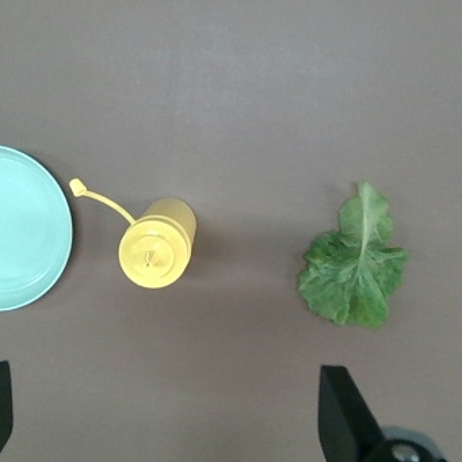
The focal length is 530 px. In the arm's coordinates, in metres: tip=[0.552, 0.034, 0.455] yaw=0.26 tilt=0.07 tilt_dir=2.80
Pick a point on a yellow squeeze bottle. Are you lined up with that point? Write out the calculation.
Yellow squeeze bottle: pixel (155, 249)
Spot straight below the gripper: (216, 209)
Offset right in the image ≈ -0.048 m
Offset up in the image ≈ -0.015 m
Image right, in the arm's axes = (cos(yaw), sin(yaw)) = (cos(0.26), sin(0.26)) = (0.966, 0.257)
Image up, in the arm's axes = (-sin(yaw), cos(yaw)) = (-0.257, 0.966)
Move = offset right × image right + offset up × image up = -0.048 × (0.966, 0.257) + (-0.015) × (-0.257, 0.966) = (-0.043, -0.027) m
New position = tip + move = (0.552, 0.034) + (-0.043, -0.027) = (0.509, 0.007) m
Distance to move = √((-0.043)² + (-0.027)²) = 0.051 m
Lined up (within 0.02 m)? 0.051 ≥ 0.02, so no
